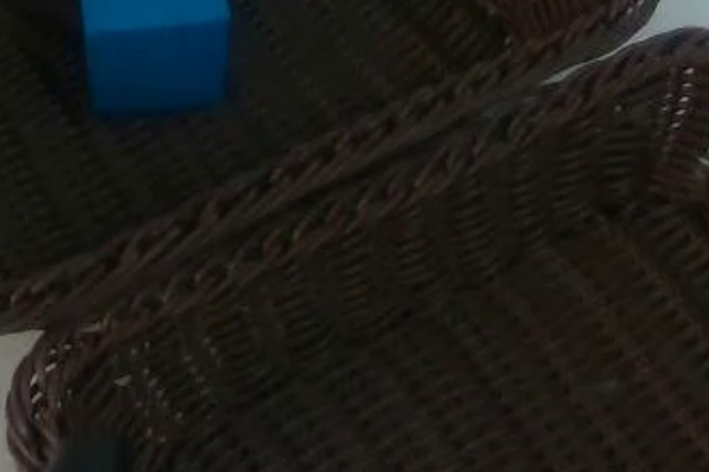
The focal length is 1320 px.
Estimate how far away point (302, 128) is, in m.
0.491
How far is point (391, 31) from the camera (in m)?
0.517
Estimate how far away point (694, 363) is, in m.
0.449
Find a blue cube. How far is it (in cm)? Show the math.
Pixel: (154, 1)
Edges: (84, 22), (227, 6)
Size in pixels = √((227 − 84)² + (22 − 6)²) = 144 px
Actual size ≈ 4.9 cm
Depth = focal length × actual size / size in pixels = 1320 × 4.9 / 144 = 44.9 cm
